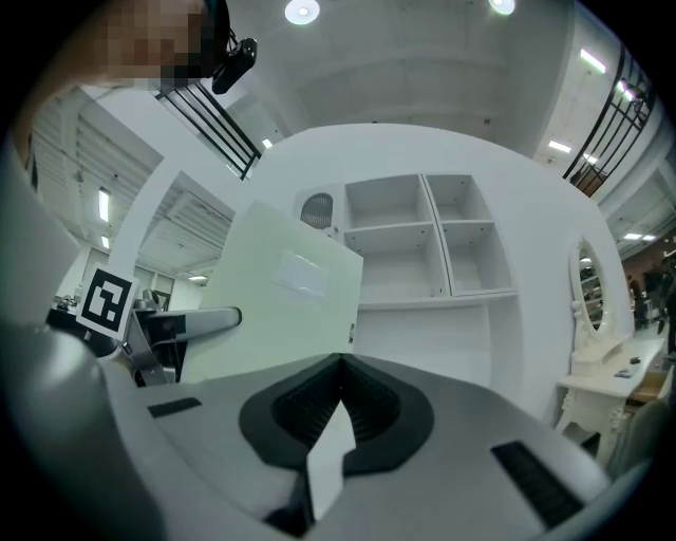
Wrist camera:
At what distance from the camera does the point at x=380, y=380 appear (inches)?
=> 2.7 inches
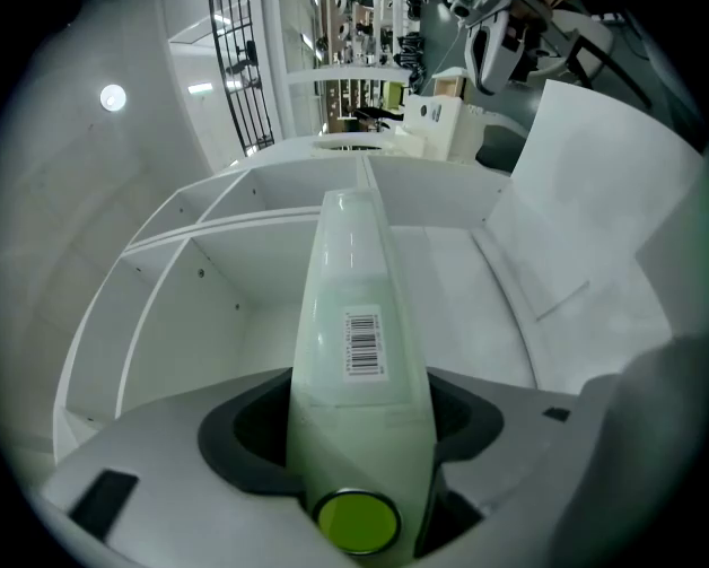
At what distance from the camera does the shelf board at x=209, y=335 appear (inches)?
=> 9.7 inches
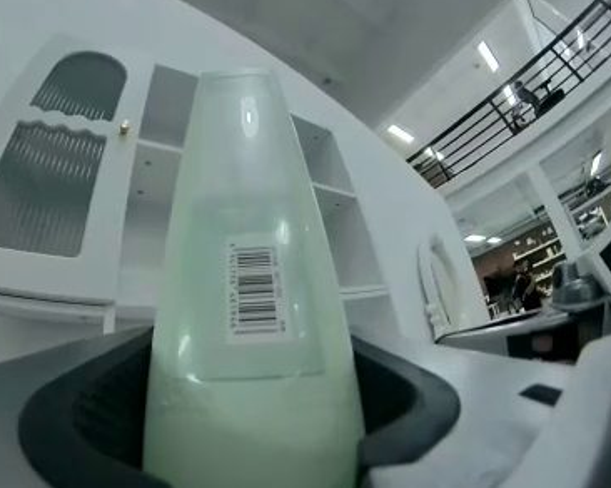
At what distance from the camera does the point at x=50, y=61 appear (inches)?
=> 11.1 inches
